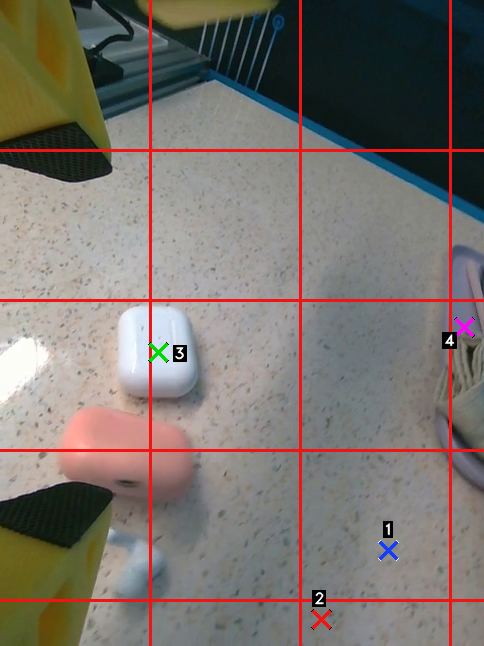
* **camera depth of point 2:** 7.0 in.
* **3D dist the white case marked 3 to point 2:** 5.9 in.
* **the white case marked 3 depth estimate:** 8.6 in.
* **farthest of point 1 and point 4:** Point 4.
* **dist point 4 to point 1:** 9.0 in.
